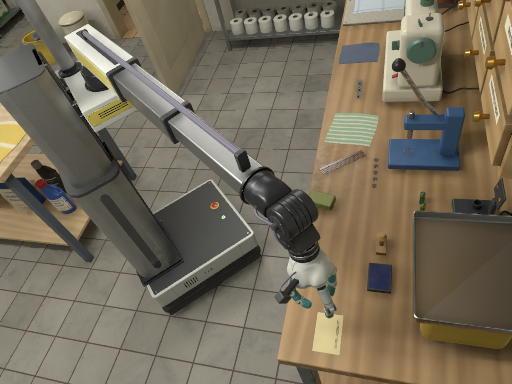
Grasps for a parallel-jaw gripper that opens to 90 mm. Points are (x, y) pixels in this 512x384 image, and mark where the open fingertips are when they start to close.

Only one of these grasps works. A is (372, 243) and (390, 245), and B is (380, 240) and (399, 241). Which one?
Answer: A

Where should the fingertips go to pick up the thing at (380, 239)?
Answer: [[372, 241], [390, 242]]

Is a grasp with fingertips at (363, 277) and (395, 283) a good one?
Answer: Yes

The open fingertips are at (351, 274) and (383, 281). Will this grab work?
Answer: No

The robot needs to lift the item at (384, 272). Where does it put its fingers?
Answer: [[363, 275], [396, 279]]

